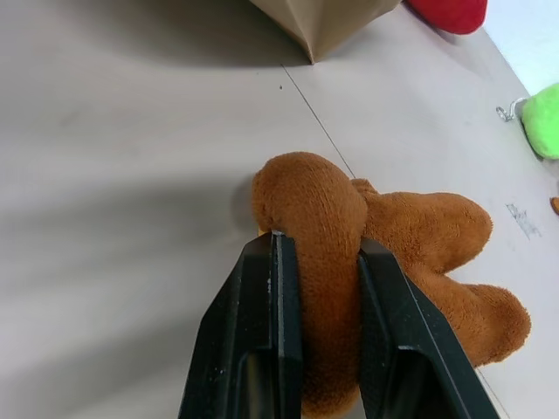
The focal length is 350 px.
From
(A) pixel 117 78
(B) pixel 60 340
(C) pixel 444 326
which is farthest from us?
(A) pixel 117 78

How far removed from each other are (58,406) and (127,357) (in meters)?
0.018

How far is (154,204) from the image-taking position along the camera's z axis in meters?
0.114

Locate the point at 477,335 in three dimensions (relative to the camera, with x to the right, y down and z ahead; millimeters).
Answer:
(63, 39, 106)

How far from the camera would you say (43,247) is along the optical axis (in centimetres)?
9.3

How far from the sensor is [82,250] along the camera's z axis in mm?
98

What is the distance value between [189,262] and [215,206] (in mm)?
24

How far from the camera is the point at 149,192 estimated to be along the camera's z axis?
115 mm

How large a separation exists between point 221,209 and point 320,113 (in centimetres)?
9.5

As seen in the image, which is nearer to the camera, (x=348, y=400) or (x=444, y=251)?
(x=348, y=400)

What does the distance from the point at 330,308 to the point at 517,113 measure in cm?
53.7

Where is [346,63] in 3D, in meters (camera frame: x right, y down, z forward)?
(0.048, -0.098, 0.230)

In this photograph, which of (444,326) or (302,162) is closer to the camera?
(444,326)

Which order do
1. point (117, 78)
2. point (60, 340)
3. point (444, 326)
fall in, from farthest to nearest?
1. point (117, 78)
2. point (60, 340)
3. point (444, 326)

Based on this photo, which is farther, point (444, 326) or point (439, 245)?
point (439, 245)

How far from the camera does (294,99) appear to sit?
0.184m

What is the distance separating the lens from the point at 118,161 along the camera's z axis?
115 mm

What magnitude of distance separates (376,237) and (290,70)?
122 mm

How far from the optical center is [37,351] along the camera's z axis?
8.4cm

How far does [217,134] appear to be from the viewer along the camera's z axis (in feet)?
0.466

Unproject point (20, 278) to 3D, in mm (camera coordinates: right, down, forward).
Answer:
(-66, 18, 88)

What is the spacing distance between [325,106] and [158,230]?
0.417 ft

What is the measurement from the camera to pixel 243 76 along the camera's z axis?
167 mm
